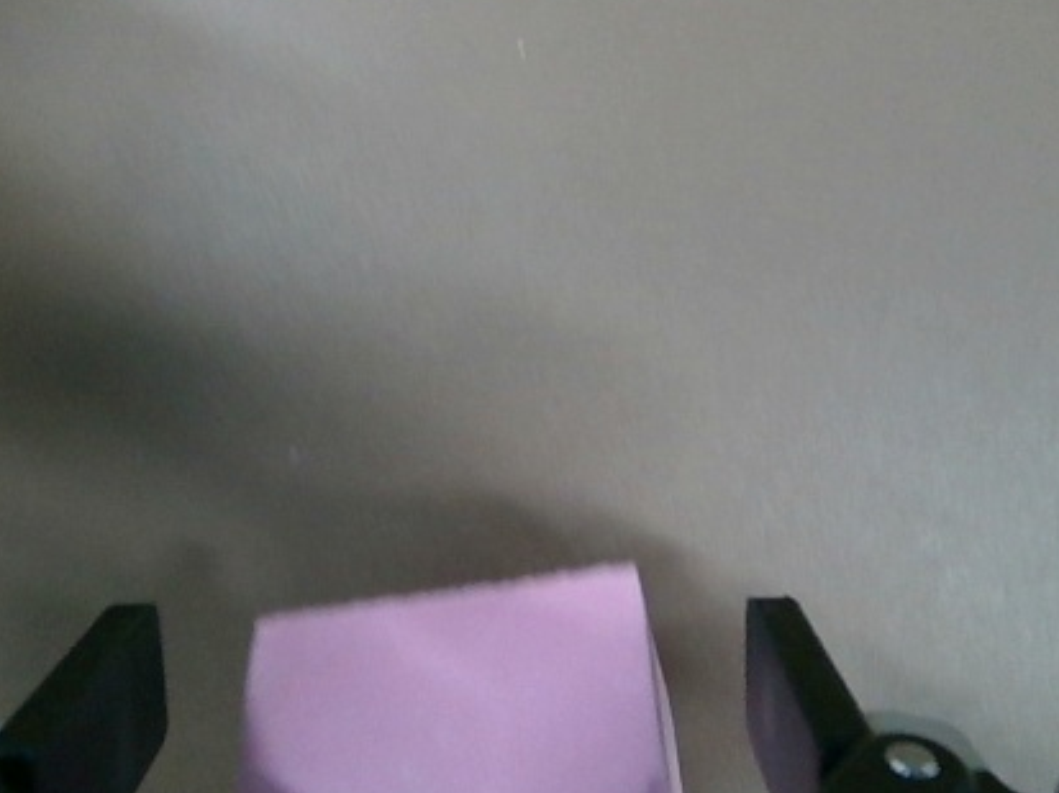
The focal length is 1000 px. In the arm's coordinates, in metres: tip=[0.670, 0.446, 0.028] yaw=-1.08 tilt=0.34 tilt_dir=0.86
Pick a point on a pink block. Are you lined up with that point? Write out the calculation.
Pink block: pixel (473, 724)
Going straight down, the gripper lands at: (456, 614)
Error right in the image: about 0.006 m
Error up in the image: about -0.011 m
Image right, in the arm's axes = (cos(yaw), sin(yaw)) = (cos(-1.08), sin(-1.08)) = (0.471, -0.882)
Image up, in the arm's axes = (-sin(yaw), cos(yaw)) = (0.882, 0.471)
Move = error right * image right + error up * image up = 0.006 * (0.471, -0.882) + (-0.011) * (0.882, 0.471) = (-0.007, -0.010) m
New position = tip + move = (0.670, 0.446) + (-0.007, -0.010) = (0.663, 0.436) m
Length of the move = sqrt((-0.007)^2 + (-0.010)^2) = 0.012 m
Lined up (within 0.02 m)? 0.012 < 0.02, so yes
